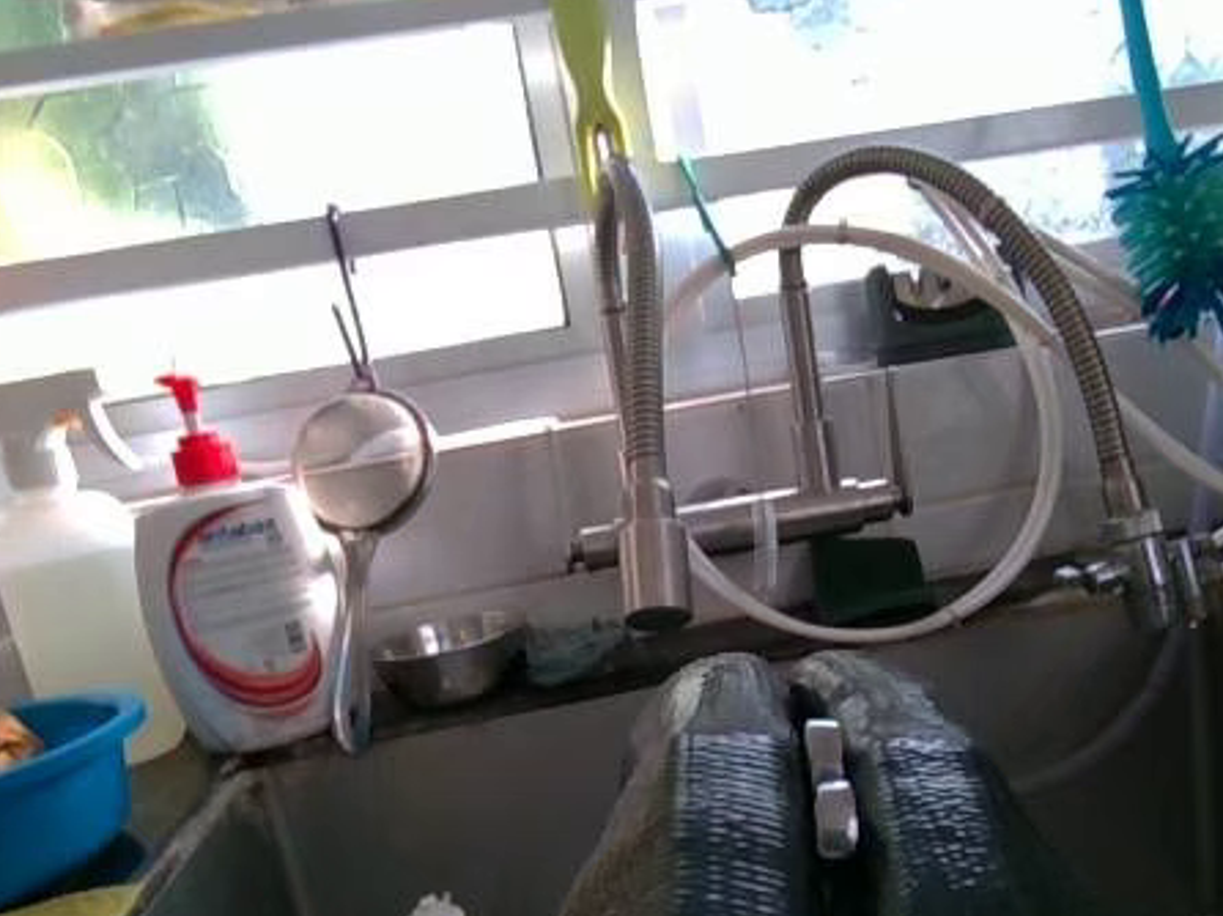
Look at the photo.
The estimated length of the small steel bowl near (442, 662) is 7.5 centimeters.
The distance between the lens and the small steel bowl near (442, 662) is 56.9 centimeters.
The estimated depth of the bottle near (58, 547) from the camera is 54.5 centimeters.
